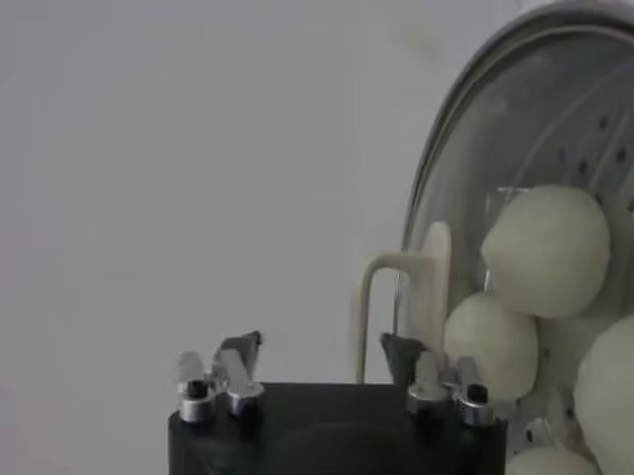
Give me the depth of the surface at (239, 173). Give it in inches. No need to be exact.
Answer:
22 inches
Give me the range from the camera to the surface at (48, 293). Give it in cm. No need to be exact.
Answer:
54 centimeters
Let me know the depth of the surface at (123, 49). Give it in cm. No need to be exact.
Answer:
56 centimeters
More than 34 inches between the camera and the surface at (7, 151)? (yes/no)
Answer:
No
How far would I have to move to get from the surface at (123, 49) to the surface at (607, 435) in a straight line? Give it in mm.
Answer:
629 millimeters
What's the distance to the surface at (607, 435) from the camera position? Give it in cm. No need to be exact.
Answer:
16 centimeters
